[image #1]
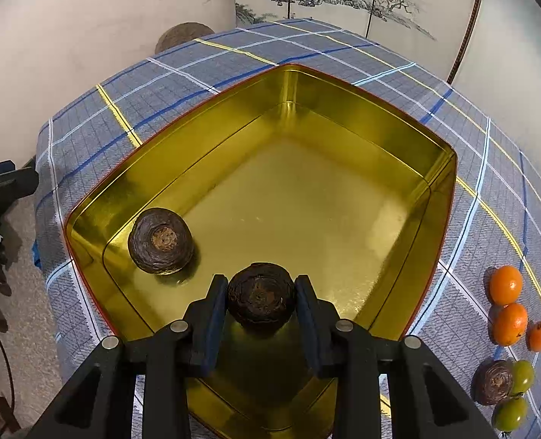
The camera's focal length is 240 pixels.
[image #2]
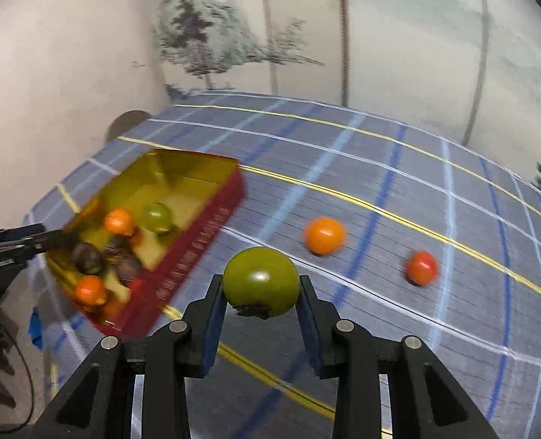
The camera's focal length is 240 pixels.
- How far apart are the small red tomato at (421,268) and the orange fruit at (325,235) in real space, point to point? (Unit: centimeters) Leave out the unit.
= 9.8
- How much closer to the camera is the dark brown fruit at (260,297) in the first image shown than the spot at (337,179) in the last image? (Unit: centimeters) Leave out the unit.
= 20.6
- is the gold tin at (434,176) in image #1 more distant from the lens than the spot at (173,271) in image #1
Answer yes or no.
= Yes
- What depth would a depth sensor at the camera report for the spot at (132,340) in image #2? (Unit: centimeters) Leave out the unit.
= 6.8
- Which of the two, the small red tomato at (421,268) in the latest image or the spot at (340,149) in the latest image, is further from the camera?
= spot at (340,149) in the latest image
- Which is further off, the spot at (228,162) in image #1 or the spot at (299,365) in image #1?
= spot at (228,162) in image #1
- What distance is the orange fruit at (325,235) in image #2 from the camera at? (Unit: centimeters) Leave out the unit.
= 21.2
